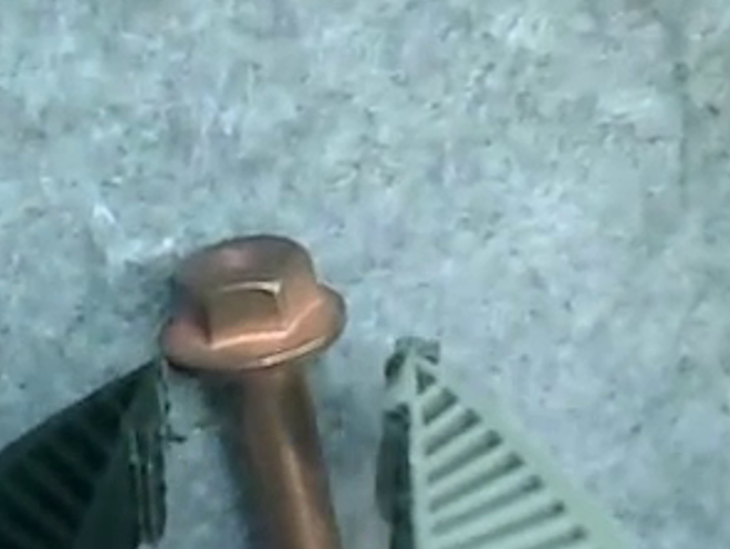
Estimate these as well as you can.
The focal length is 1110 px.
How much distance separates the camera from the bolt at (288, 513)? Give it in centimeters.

12.7 cm

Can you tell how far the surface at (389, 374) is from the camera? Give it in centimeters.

12.7 cm

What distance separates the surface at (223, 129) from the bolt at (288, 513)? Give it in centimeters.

4.4 cm

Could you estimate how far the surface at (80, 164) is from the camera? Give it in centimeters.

11.9 cm

